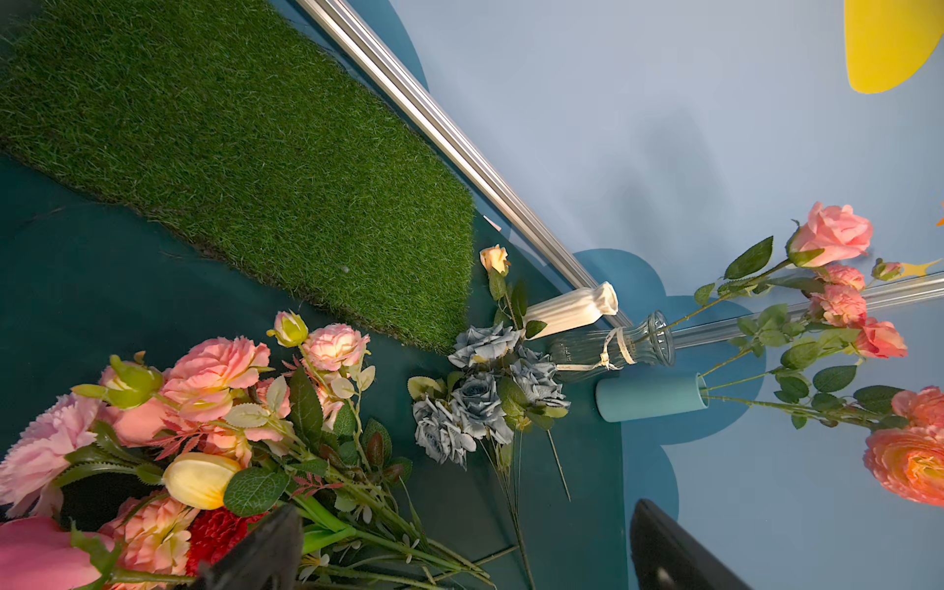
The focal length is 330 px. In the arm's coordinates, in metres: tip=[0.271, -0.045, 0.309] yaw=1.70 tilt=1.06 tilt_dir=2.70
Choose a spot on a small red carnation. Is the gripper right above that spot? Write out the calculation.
Small red carnation: pixel (218, 529)
Going straight down, the gripper lands at: (261, 471)
Gap right in the picture ≈ -0.016 m
Gap up in the picture ≈ -0.036 m
Picture right, in the arm's axes = (cos(yaw), sin(yaw)) = (cos(1.70), sin(1.70)) = (-0.129, 0.992)
Picture up, in the arm's axes = (-sin(yaw), cos(yaw)) = (-0.992, -0.129)
Move = gap right × picture right + gap up × picture up = -0.016 × (-0.129, 0.992) + (-0.036) × (-0.992, -0.129) = (0.038, -0.011) m
Goal = tip + move = (0.271, -0.045) + (0.038, -0.011) = (0.309, -0.056) m
Distance to move = √(0.038² + (-0.011)²) = 0.040 m
Lined up (within 0.02 m)? 0.040 ≥ 0.02, so no
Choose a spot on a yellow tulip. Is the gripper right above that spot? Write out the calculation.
Yellow tulip: pixel (198, 474)
Going straight down, the gripper lands at: (261, 471)
Gap right in the picture ≈ -0.036 m
Gap up in the picture ≈ 0.000 m
Picture right, in the arm's axes = (cos(yaw), sin(yaw)) = (cos(1.70), sin(1.70)) = (-0.129, 0.992)
Picture up, in the arm's axes = (-sin(yaw), cos(yaw)) = (-0.992, -0.129)
Move = gap right × picture right + gap up × picture up = -0.036 × (-0.129, 0.992) + 0.000 × (-0.992, -0.129) = (0.005, -0.036) m
Goal = tip + move = (0.271, -0.045) + (0.005, -0.036) = (0.276, -0.081) m
Distance to move = √(0.005² + (-0.036)²) = 0.036 m
Lined up (within 0.02 m)? 0.036 ≥ 0.02, so no
